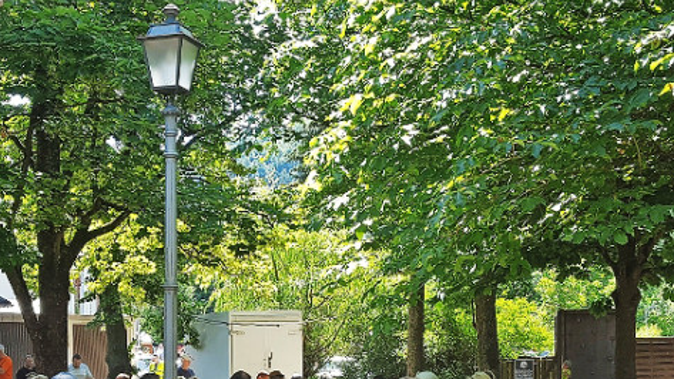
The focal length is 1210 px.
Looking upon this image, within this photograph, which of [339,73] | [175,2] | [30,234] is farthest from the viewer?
[30,234]

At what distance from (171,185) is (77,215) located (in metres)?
11.3

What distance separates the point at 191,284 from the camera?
2947 cm

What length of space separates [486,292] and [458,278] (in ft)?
15.6

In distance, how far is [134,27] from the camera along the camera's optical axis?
16646mm

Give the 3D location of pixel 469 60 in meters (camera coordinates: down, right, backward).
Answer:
(-0.90, 0.93, -8.70)

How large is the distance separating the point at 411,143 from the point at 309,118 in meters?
8.10

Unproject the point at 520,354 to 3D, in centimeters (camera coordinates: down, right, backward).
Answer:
(400, 444, -2951)

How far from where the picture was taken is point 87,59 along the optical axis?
1559 cm

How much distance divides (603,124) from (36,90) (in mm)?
10241

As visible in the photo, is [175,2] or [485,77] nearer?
[485,77]

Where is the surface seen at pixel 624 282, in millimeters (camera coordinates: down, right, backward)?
(1210, 3692, -15800)

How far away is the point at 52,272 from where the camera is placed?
19.7 metres

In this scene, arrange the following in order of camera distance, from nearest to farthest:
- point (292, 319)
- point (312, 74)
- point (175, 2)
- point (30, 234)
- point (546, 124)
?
point (546, 124)
point (312, 74)
point (175, 2)
point (30, 234)
point (292, 319)

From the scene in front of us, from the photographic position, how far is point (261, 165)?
23403 mm

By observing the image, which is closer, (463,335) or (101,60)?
(101,60)

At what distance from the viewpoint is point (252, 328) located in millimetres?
24935

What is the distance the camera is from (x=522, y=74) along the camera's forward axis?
8.66 meters

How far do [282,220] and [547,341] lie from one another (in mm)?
12625

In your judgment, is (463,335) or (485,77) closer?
(485,77)

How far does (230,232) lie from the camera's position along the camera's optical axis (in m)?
20.1

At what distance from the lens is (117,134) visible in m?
18.1

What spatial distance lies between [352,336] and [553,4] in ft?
73.4
